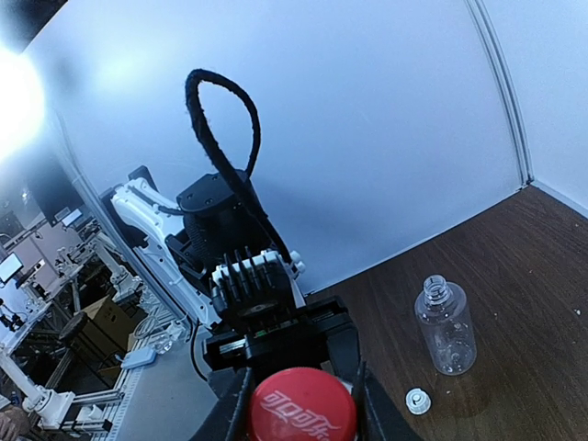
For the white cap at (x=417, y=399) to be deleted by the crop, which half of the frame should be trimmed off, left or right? right
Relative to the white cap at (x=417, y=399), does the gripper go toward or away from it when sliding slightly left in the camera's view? away from
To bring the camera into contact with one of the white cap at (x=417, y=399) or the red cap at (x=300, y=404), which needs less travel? the red cap
